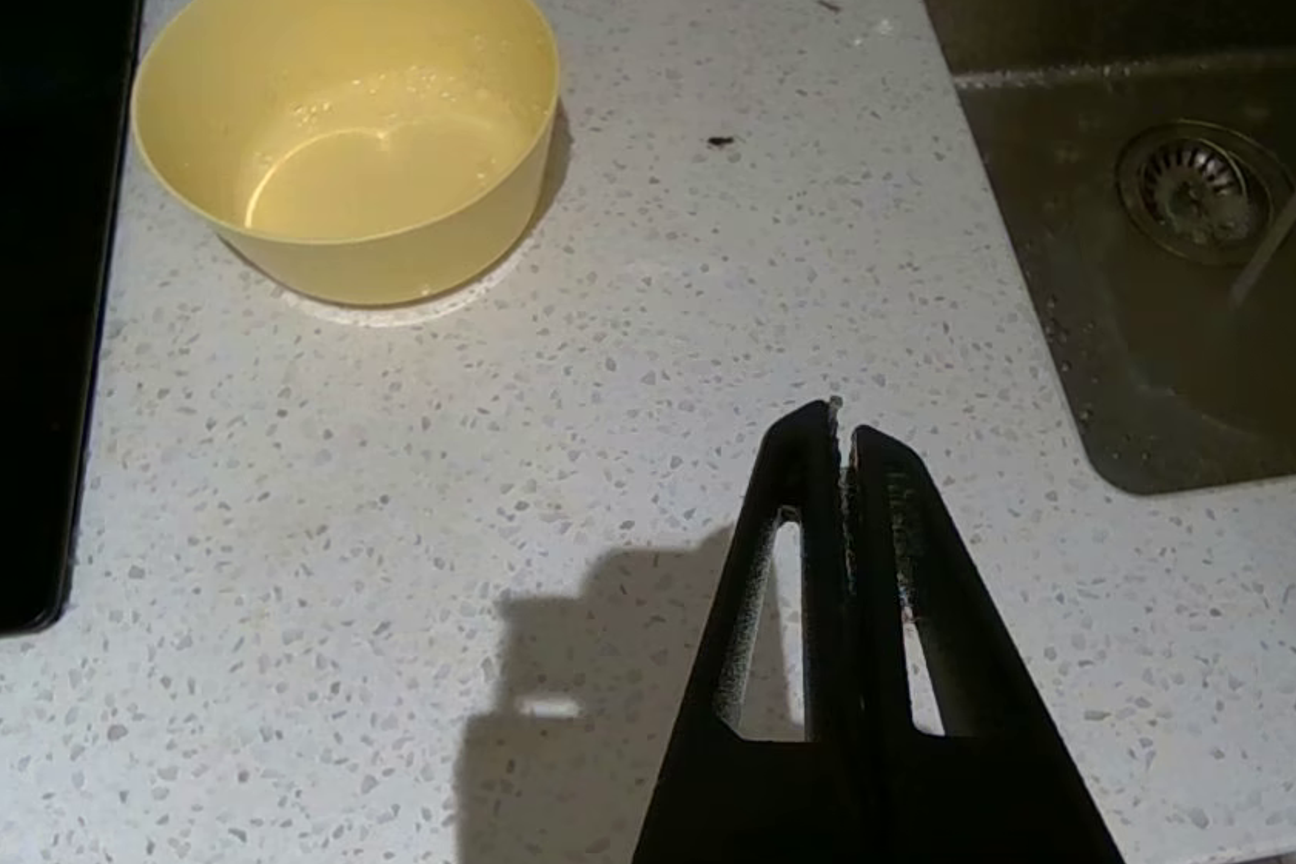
Which side of the frame, right or left, is free of the yellow bowl @ column 345, row 76? Answer in JSON.
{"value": "right"}
If the wrist turned the camera away from the drain, would it be turning left or right? Answer in JSON.
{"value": "left"}
